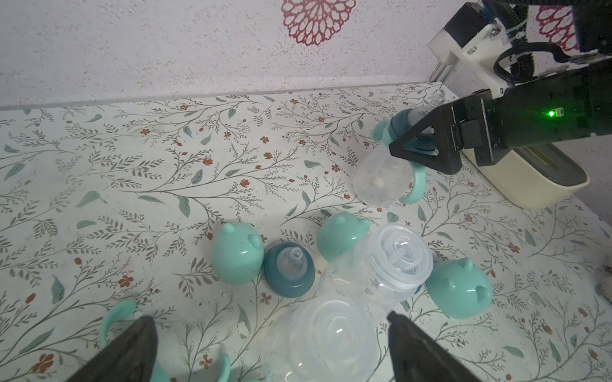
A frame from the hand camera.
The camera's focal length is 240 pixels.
What distance is the point at (467, 136) from the camera at? Give it in inches. Round it.
10 inches
What distance is the point at (354, 219) from the camera at? Give it in inches. Round it.
13 inches
What distance is the point at (363, 181) from the camera at? Give it in inches. Round it.
16 inches
What distance is the point at (439, 153) from the camera at? Give it in inches. Round it.
11 inches
